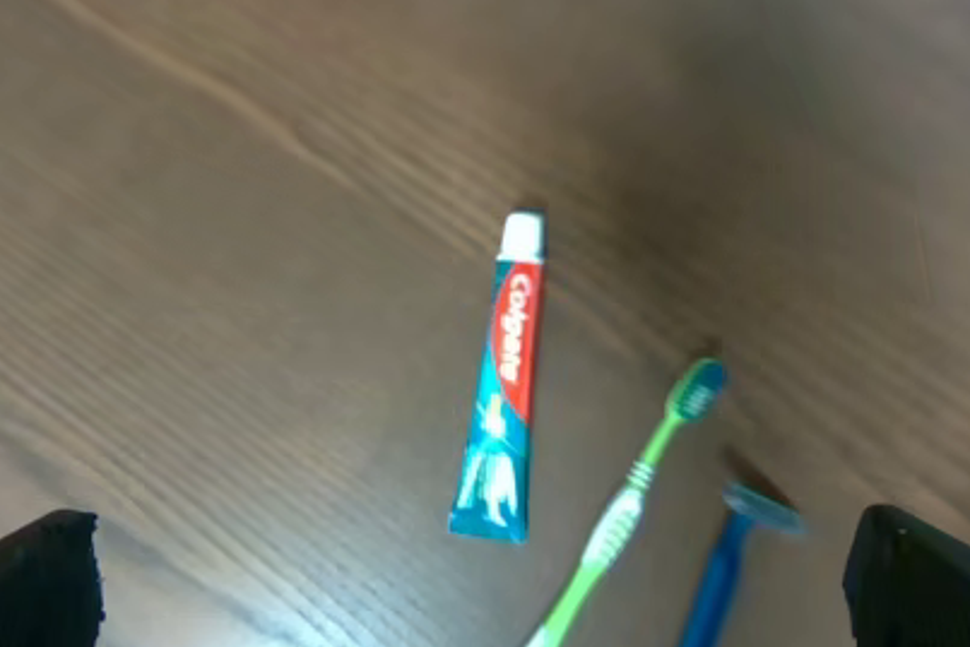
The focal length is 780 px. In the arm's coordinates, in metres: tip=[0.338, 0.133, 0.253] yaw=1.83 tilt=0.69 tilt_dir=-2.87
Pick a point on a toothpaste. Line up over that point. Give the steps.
Toothpaste: pixel (487, 515)
Spot straight below the gripper: (458, 487)
Gap right in the picture ≈ 0.012 m
Gap up in the picture ≈ -0.012 m
Picture right, in the arm's axes = (cos(yaw), sin(yaw)) = (cos(1.83), sin(1.83)) = (-0.256, 0.967)
Picture up, in the arm's axes = (-sin(yaw), cos(yaw)) = (-0.967, -0.256)
Move = gap right × picture right + gap up × picture up = 0.012 × (-0.256, 0.967) + (-0.012) × (-0.967, -0.256) = (0.009, 0.015) m
New position = tip + move = (0.338, 0.133) + (0.009, 0.015) = (0.347, 0.148) m
Length of the move = √(0.009² + 0.015²) = 0.017 m
Already lined up (within 0.02 m)? 0.017 < 0.02, so yes
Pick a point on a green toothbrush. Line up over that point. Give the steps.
Green toothbrush: pixel (701, 383)
Spot straight below the gripper: (458, 487)
Gap right in the picture ≈ 0.111 m
Gap up in the picture ≈ 0.047 m
Picture right, in the arm's axes = (cos(yaw), sin(yaw)) = (cos(1.83), sin(1.83)) = (-0.256, 0.967)
Picture up, in the arm's axes = (-sin(yaw), cos(yaw)) = (-0.967, -0.256)
Move = gap right × picture right + gap up × picture up = 0.111 × (-0.256, 0.967) + 0.047 × (-0.967, -0.256) = (-0.074, 0.095) m
New position = tip + move = (0.338, 0.133) + (-0.074, 0.095) = (0.264, 0.228) m
Length of the move = √((-0.074)² + 0.095²) = 0.120 m
Already lined up (within 0.02 m)? 0.120 ≥ 0.02, so no
